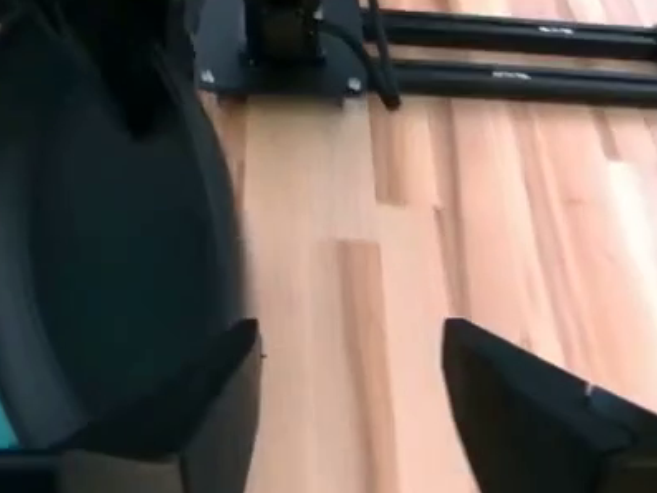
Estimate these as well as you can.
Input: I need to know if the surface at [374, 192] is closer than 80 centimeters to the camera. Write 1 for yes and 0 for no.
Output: 1
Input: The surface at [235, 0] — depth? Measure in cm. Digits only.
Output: 41.4
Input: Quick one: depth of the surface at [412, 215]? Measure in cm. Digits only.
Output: 37.5
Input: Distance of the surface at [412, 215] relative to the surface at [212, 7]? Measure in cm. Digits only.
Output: 22.2
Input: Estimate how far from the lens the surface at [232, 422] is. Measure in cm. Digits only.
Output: 7.8
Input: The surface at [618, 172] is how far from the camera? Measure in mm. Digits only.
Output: 415
